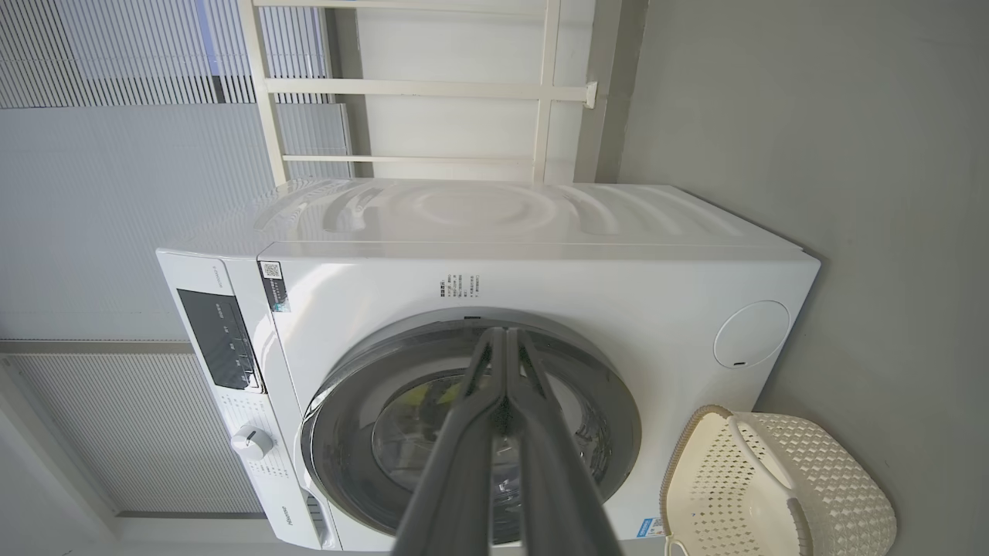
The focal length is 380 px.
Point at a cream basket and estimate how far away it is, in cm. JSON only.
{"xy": [743, 489], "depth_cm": 58.5}
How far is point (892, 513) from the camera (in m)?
0.363
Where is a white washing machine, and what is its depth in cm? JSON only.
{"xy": [344, 284], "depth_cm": 43.1}
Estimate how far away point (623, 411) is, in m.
0.484
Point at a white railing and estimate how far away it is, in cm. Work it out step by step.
Pixel: (541, 91)
Endpoints: (255, 91), (596, 90)
Apparent span = √((596 − 255)² + (91 − 90)²) = 341 px
Real span ≈ 91.3 cm
Depth = focal length × real span ÷ apparent span = 380 × 91.3 ÷ 341 = 101.7 cm
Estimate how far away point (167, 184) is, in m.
1.186
